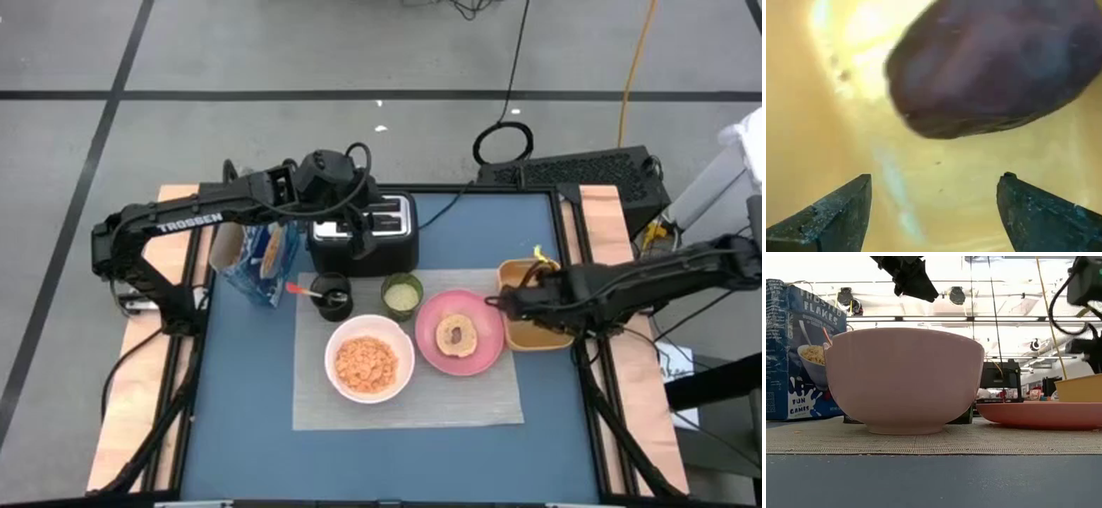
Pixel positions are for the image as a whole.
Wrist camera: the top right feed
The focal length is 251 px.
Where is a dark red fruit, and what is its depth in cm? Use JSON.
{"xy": [1000, 65], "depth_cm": 8.1}
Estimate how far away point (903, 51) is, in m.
0.10
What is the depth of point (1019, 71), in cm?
8.1
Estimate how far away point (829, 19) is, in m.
0.13
